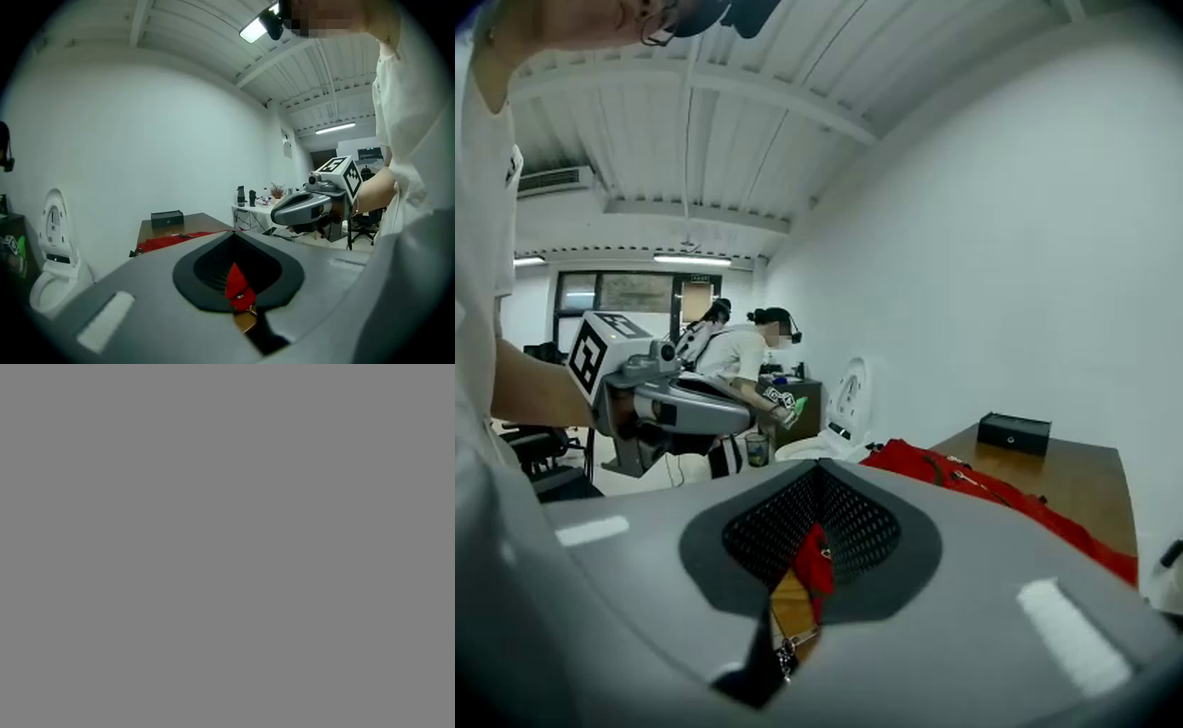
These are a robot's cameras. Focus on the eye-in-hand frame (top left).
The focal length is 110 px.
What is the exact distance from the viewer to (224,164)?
1277mm

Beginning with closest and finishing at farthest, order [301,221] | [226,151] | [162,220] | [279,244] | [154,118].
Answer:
1. [279,244]
2. [301,221]
3. [162,220]
4. [154,118]
5. [226,151]

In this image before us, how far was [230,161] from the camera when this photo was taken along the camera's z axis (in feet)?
4.401

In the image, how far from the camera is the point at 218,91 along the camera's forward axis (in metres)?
1.256

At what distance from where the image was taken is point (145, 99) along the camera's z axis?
0.708 metres

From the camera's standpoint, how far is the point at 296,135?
10.819 feet

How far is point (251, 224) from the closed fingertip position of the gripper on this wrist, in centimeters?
150.8

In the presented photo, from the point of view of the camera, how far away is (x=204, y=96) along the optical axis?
1.118m

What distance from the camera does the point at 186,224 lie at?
2.464 feet

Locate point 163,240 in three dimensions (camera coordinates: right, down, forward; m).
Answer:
(-0.205, 0.187, 0.280)

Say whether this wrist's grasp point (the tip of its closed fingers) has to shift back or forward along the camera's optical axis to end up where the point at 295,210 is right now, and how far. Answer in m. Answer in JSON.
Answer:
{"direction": "forward", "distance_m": 0.040}

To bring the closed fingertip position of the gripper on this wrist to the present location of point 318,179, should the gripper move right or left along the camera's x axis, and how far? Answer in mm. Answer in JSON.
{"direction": "right", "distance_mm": 171}

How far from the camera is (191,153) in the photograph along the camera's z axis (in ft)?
3.369

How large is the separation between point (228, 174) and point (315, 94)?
263.3 centimetres

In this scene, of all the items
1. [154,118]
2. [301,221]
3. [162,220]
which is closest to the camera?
[301,221]

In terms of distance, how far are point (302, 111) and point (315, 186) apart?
2.984 meters

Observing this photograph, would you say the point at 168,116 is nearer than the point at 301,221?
No

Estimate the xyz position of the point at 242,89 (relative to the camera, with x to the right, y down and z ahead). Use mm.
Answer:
(246, -1692, 1616)

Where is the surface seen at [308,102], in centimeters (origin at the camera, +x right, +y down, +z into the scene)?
(182.6, -181.8, 182.5)

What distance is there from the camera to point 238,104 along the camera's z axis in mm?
1494

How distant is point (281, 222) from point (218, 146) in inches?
47.19

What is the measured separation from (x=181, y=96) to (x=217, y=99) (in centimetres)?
50.9

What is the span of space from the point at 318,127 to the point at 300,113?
1243 mm

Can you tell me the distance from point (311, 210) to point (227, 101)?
171.3 cm

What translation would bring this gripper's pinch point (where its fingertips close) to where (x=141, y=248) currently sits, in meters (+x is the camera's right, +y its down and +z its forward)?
(-0.291, 0.166, 0.145)

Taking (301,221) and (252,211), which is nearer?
(301,221)

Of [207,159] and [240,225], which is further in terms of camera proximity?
[240,225]
